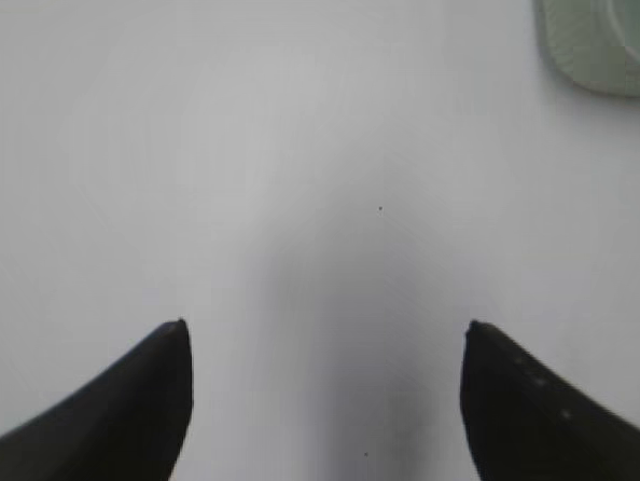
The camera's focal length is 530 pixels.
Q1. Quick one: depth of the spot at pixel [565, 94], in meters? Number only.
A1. 0.305

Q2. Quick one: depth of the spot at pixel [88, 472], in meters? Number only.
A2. 0.072

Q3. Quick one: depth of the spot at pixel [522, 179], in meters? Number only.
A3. 0.307

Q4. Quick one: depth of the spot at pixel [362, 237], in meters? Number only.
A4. 0.309

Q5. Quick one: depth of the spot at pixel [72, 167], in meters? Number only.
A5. 0.305

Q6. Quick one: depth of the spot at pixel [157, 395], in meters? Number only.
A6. 0.099

